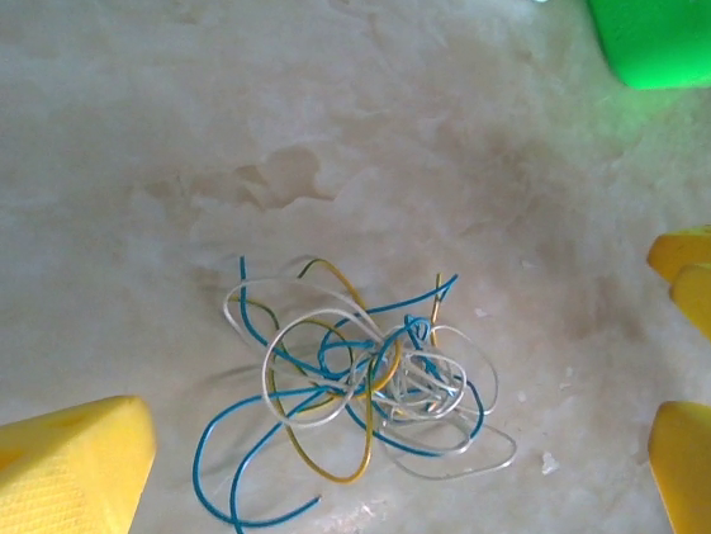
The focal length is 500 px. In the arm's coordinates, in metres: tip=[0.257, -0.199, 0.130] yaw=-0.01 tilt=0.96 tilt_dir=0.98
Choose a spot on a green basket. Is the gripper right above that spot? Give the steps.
Green basket: at (702, 9)
Spot straight below the gripper: (203, 409)
Gap right in the image ≈ 0.266 m
Gap up in the image ≈ 0.254 m
Image right, in the arm's axes = (cos(yaw), sin(yaw)) = (cos(-0.01), sin(-0.01)) = (1.000, -0.010)
Image up, in the arm's axes = (-sin(yaw), cos(yaw)) = (0.010, 1.000)
Move = gap right × image right + gap up × image up = 0.266 × (1.000, -0.010) + 0.254 × (0.010, 1.000) = (0.269, 0.251) m
Goal = tip + move = (0.257, -0.199) + (0.269, 0.251) = (0.526, 0.052) m
Distance to move = √(0.269² + 0.251²) = 0.368 m
Lined up (within 0.02 m)? 0.368 ≥ 0.02, so no
